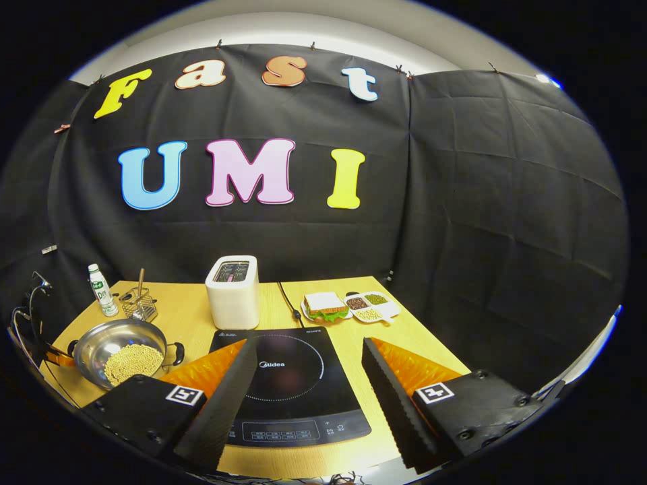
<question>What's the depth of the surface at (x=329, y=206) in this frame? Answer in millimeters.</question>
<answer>976 millimeters</answer>
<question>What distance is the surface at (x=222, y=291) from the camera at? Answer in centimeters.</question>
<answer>47.2 centimeters</answer>
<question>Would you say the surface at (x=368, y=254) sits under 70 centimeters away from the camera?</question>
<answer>nope</answer>
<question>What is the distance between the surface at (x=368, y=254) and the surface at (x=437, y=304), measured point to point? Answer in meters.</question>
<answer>0.465 meters</answer>
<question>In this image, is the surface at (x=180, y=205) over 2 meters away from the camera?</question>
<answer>nope</answer>
